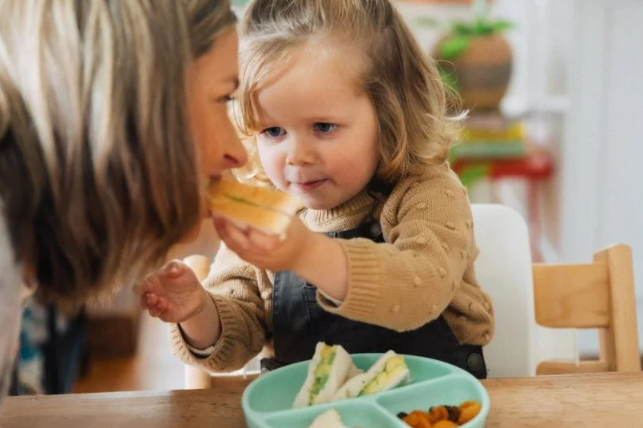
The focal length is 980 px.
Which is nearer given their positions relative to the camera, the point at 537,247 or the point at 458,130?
the point at 458,130

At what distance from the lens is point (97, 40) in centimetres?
80

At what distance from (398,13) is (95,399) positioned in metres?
0.63

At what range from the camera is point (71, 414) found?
101 centimetres

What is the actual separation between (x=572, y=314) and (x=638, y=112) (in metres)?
1.51

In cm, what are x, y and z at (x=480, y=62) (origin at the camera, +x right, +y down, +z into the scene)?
(47, -45, 288)

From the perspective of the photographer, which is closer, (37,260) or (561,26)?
(37,260)

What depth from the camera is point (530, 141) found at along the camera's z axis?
11.0ft

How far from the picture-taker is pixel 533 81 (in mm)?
3402

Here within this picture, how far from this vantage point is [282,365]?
130 cm

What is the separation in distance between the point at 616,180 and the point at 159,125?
2115 mm

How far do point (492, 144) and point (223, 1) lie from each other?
6.92ft

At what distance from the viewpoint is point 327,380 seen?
99 cm

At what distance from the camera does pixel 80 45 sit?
0.79 metres

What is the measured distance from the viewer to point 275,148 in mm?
1239

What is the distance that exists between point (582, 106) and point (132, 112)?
209 centimetres

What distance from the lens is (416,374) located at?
105 centimetres

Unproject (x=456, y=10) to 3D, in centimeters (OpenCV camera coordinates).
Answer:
(61, -92, 440)

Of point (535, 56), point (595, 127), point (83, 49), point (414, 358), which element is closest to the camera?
point (83, 49)

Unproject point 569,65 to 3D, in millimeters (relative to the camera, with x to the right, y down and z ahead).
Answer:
(709, -423, 2780)

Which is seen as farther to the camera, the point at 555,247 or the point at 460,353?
the point at 555,247

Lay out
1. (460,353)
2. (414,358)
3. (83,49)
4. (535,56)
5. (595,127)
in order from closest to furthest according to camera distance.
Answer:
(83,49) → (414,358) → (460,353) → (595,127) → (535,56)

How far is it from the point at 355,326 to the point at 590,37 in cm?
165
